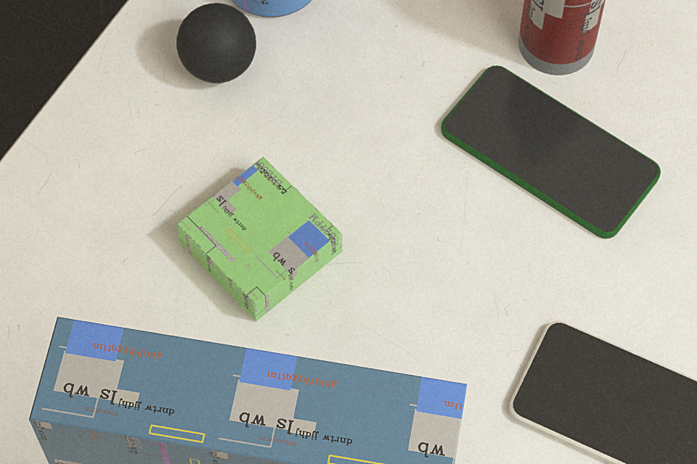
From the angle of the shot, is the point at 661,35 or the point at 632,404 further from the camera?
the point at 661,35

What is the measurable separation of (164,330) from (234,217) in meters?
0.090

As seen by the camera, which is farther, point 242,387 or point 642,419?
point 642,419

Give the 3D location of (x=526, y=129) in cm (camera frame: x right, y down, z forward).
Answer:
(12.6, -7.2, 124.6)

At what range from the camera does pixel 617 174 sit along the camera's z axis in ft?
4.035

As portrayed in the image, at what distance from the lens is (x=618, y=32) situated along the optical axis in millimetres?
1293

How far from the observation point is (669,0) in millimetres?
1306

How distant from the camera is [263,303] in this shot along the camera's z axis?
1174 millimetres

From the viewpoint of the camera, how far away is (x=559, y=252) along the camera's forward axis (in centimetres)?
121.2

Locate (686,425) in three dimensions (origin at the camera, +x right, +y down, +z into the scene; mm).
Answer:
(219, 125, 1146)

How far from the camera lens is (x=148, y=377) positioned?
83.3 cm

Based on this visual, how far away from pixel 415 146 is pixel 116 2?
3.828ft

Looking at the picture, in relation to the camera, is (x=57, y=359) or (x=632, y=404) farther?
(x=632, y=404)

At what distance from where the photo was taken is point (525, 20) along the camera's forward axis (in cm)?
124.9

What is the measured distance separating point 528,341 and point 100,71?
36.8cm

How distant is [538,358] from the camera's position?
45.95 inches

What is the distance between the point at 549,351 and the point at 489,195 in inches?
5.00
